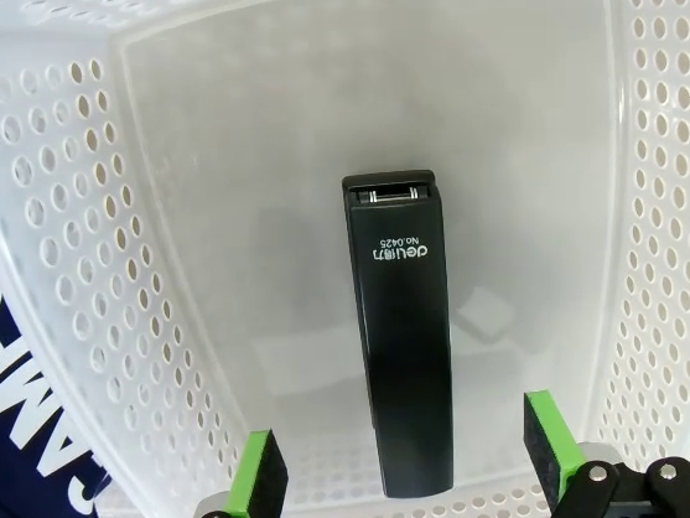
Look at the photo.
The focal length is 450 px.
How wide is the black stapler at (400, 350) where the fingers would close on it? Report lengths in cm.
2.8 cm

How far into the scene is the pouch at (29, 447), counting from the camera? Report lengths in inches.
5.6 in

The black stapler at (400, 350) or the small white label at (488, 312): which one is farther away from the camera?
the small white label

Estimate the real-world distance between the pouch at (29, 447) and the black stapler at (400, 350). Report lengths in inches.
6.7 in

